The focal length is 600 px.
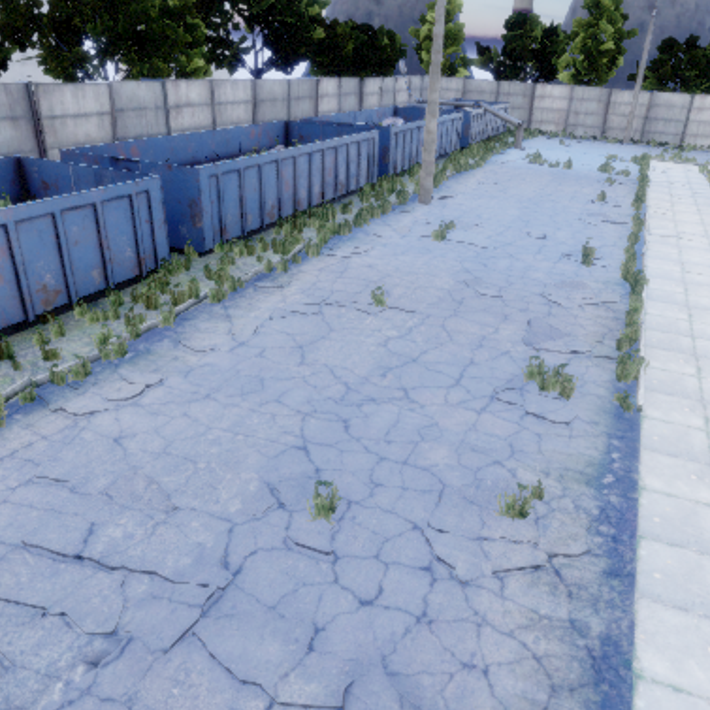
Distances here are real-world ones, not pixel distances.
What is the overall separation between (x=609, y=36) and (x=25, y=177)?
4540 cm

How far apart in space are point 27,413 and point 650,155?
129ft

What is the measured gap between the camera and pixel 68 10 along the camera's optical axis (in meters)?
25.2

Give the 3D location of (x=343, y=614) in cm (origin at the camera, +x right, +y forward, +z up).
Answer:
(-10, 601, -259)

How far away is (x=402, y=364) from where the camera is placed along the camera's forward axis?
10.9 m

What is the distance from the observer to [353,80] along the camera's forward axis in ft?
122

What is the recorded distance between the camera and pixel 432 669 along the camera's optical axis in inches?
215

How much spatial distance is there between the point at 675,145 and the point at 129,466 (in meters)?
48.5

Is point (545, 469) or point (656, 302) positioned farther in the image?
point (656, 302)

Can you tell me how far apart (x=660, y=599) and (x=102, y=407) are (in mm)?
7923

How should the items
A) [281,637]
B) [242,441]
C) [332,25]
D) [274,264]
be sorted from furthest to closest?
[332,25] > [274,264] > [242,441] > [281,637]

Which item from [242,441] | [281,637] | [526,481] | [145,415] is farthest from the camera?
[145,415]

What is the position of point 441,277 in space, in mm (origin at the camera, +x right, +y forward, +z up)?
(2263, 15384, 1984)

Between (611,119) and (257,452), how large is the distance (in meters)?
47.4

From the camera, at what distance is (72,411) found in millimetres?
9111

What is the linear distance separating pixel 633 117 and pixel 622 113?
4.81 ft

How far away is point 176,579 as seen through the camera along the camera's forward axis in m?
6.31

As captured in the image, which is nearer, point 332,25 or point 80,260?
point 80,260

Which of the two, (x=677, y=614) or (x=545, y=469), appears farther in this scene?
(x=545, y=469)

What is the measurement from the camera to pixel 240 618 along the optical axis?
592 centimetres

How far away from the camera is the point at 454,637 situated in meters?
5.78

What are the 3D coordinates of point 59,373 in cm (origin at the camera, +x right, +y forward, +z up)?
(-467, 988, -30)

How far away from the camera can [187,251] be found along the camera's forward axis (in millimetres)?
16022
